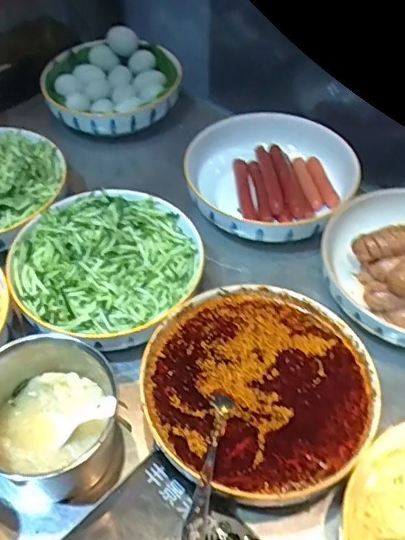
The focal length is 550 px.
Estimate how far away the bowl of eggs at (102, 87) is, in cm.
93.3
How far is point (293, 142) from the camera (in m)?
0.74
